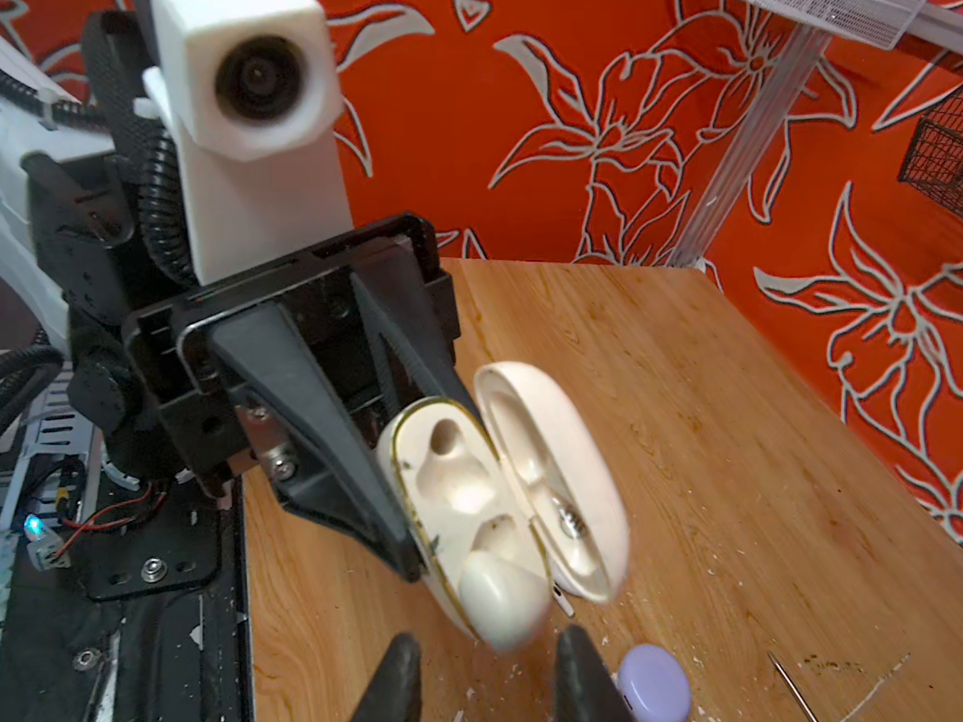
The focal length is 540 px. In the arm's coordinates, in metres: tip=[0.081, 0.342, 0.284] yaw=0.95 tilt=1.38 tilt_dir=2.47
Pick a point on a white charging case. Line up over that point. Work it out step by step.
White charging case: pixel (510, 495)
Spot straight below the gripper: below the picture
Error right in the picture ~ 0.005 m
Error up in the picture ~ 0.032 m
Picture right, in the arm's axes = (cos(yaw), sin(yaw)) = (cos(0.95), sin(0.95)) = (0.582, 0.813)
Picture up, in the arm's axes = (-sin(yaw), cos(yaw)) = (-0.813, 0.582)
Move = error right * picture right + error up * picture up = 0.005 * (0.582, 0.813) + 0.032 * (-0.813, 0.582) = (-0.023, 0.023) m
Goal = tip + move = (0.081, 0.342) + (-0.023, 0.023) = (0.058, 0.365) m
Length of the move = sqrt((-0.023)**2 + 0.023**2) = 0.033 m
Lined up already (within 0.02 m)? 0.033 >= 0.02, so no
